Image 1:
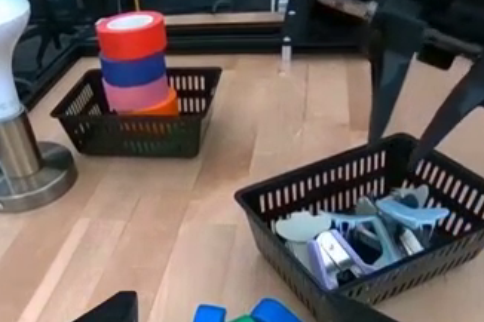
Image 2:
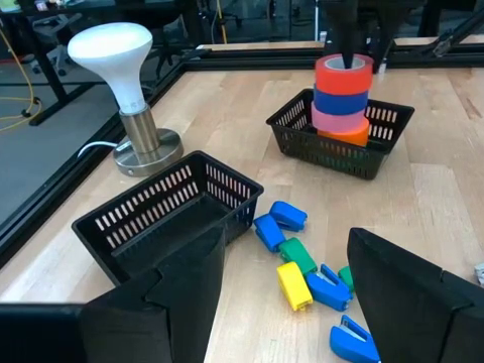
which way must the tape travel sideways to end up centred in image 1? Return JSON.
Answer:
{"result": "right"}
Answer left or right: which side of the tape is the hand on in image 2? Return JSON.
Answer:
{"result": "left"}
